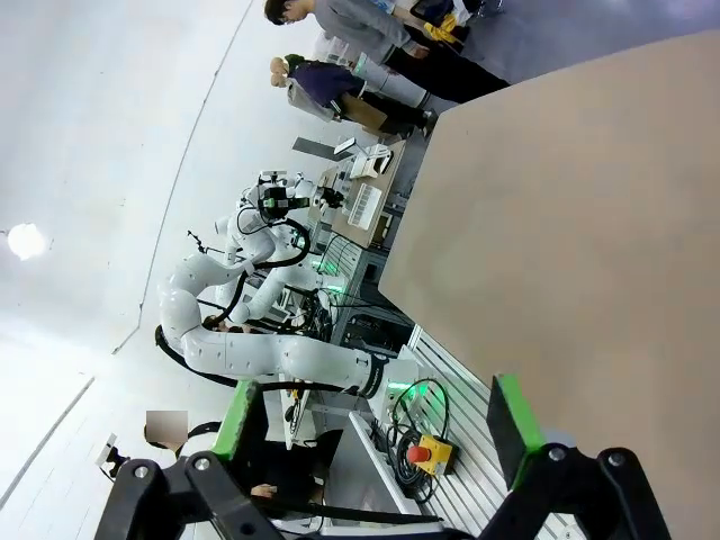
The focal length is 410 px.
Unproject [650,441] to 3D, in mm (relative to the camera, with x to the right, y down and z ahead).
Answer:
(304, 172, 324)

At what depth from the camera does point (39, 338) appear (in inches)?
129.47

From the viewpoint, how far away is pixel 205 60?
305.3cm

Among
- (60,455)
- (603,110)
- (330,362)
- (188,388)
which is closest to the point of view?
(603,110)

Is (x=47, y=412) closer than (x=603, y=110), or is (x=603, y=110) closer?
(x=603, y=110)

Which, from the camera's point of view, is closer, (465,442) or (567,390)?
(567,390)

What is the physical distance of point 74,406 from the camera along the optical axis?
2594 millimetres

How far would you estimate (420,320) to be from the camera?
0.93 meters

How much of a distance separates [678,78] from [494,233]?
0.45 metres

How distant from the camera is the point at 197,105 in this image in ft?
10.43

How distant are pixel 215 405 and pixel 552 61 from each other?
4.02 meters

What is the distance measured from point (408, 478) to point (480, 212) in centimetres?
68.9

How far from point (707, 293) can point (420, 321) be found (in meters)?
0.66

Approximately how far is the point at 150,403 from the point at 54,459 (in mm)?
1315

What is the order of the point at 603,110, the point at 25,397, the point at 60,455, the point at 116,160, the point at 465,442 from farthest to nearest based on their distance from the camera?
the point at 116,160 > the point at 25,397 > the point at 60,455 > the point at 465,442 > the point at 603,110

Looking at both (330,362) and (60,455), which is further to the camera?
(60,455)

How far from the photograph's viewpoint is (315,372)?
1005mm

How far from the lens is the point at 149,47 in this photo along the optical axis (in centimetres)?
288.0

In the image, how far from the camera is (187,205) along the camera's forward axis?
3.46m

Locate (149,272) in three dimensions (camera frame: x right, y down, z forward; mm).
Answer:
(-2045, -47, 3549)

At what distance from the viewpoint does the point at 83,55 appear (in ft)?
8.93

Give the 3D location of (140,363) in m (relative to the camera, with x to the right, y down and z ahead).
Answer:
(-2.268, 0.884, 3.674)

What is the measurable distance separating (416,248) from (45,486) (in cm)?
256.4
